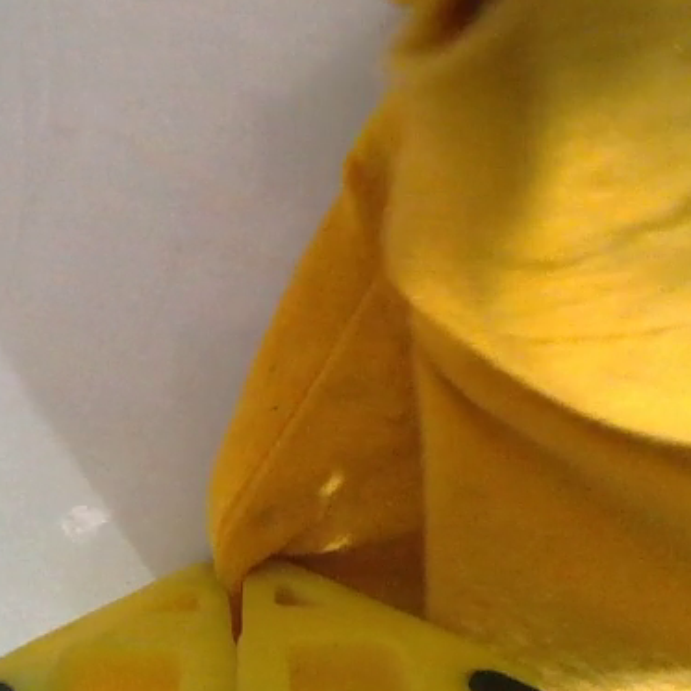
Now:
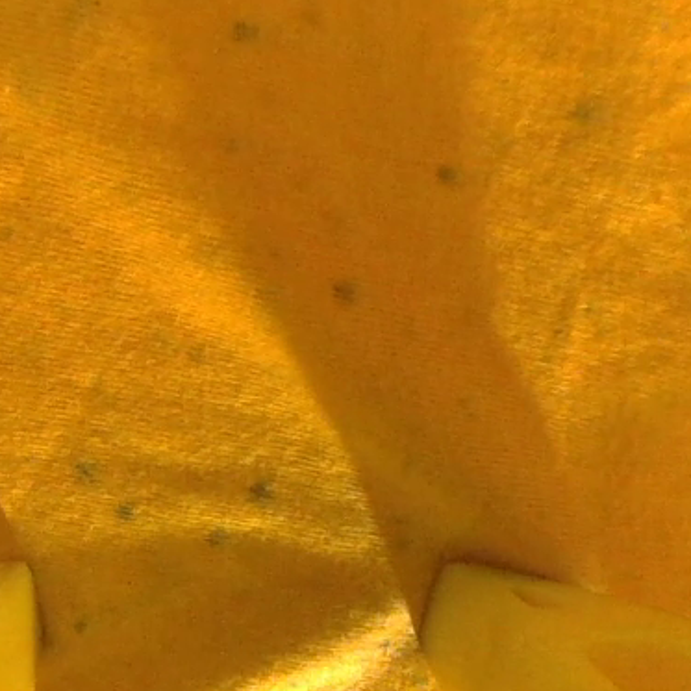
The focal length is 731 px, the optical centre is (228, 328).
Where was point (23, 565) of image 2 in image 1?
moved
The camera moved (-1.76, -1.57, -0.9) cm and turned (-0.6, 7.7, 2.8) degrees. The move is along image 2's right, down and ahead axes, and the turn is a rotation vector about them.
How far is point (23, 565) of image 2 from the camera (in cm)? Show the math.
Same point in image 1: it moved, so can't triangulate
Estimated depth: about 8.9 cm
